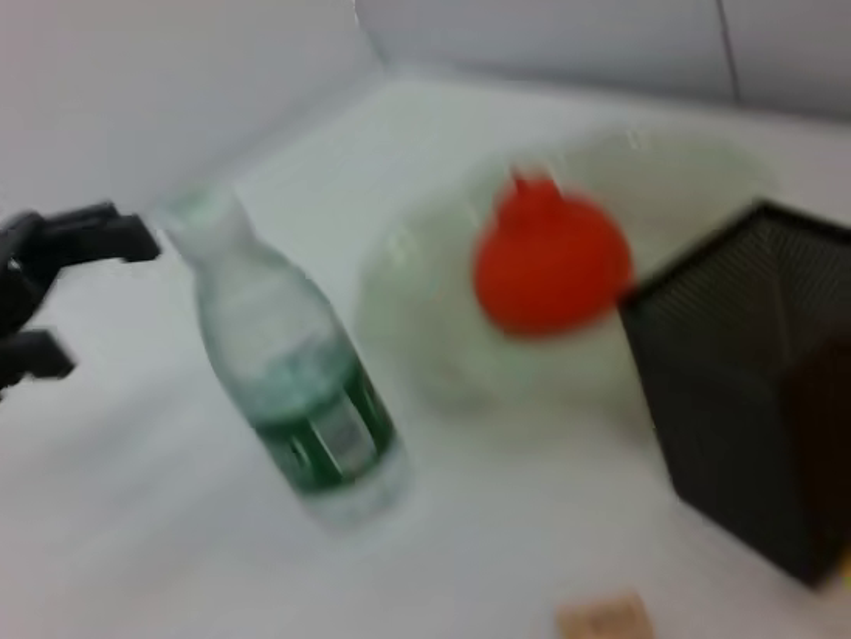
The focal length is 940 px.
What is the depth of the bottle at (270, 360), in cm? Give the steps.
Real size ~ 5.7 cm
Endpoints: (223, 387), (338, 323)
Size in pixels = sqrt((338 - 223)**2 + (387 - 323)**2) = 132 px
Depth = focal length * real size / size in pixels = 940 * 5.7 / 132 = 40.6 cm
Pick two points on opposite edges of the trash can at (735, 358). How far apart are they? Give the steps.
Real size ~ 11.8 cm
Endpoints: (735, 221), (735, 535)
Size in pixels = 535 - 221 = 314 px
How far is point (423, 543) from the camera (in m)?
0.41
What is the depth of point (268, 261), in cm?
38.9
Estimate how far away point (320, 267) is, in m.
0.65
